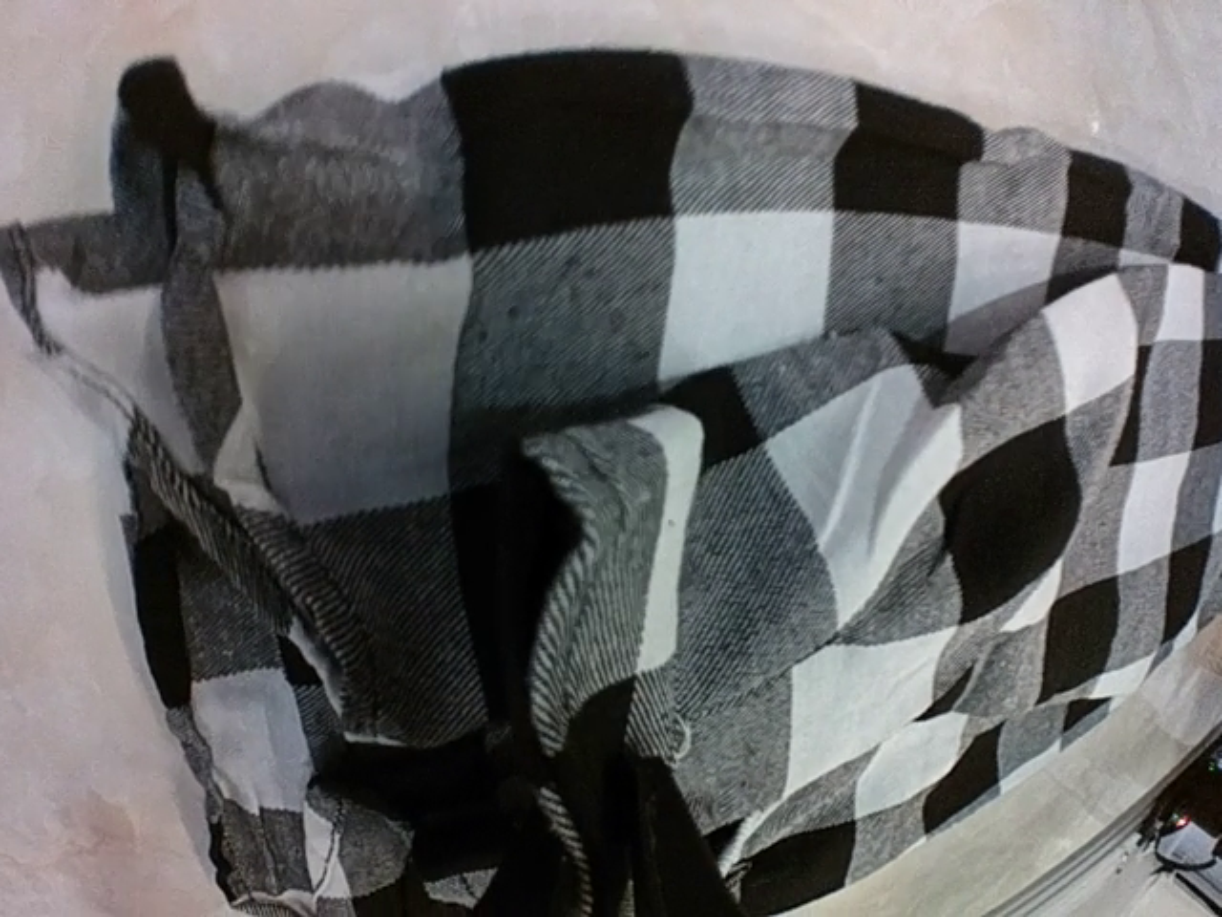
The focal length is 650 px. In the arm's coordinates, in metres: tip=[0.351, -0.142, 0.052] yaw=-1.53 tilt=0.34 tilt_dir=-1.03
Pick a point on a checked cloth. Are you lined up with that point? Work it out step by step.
Checked cloth: pixel (673, 467)
Going straight down, the gripper lands at: (608, 785)
Offset right in the image ≈ 0.012 m
Offset up in the image ≈ 0.048 m
Image right, in the arm's axes = (cos(yaw), sin(yaw)) = (cos(-1.53), sin(-1.53)) = (0.041, -0.999)
Image up, in the arm's axes = (-sin(yaw), cos(yaw)) = (0.999, 0.041)
Move = offset right × image right + offset up × image up = 0.012 × (0.041, -0.999) + 0.048 × (0.999, 0.041) = (0.048, -0.010) m
Goal = tip + move = (0.351, -0.142) + (0.048, -0.010) = (0.399, -0.152) m
Distance to move = √(0.048² + (-0.010)²) = 0.049 m
Lined up (within 0.02 m)? 0.049 ≥ 0.02, so no
